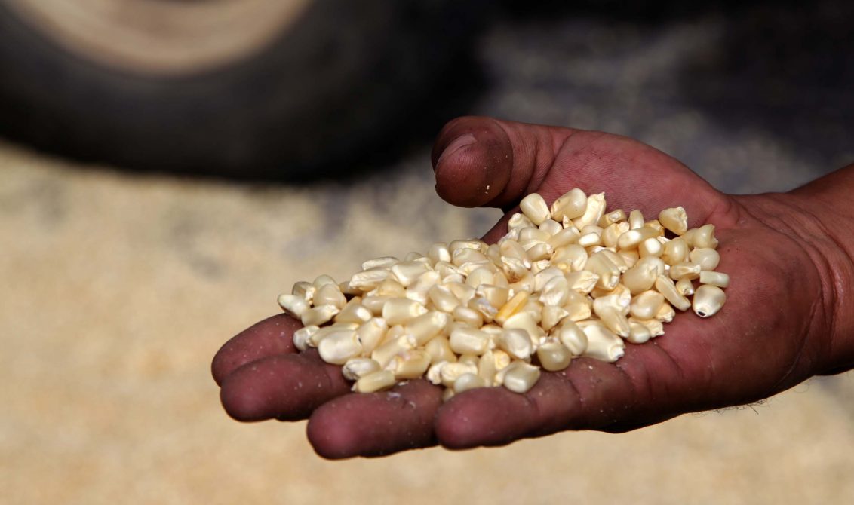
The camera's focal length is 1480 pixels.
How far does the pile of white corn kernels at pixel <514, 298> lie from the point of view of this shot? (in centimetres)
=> 42.2
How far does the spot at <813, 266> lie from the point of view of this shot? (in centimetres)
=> 46.0
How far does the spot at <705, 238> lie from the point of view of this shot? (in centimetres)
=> 44.6
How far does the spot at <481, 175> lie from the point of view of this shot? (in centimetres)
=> 44.6
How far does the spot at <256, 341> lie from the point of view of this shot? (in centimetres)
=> 42.4
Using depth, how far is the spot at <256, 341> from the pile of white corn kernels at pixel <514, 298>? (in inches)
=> 2.9
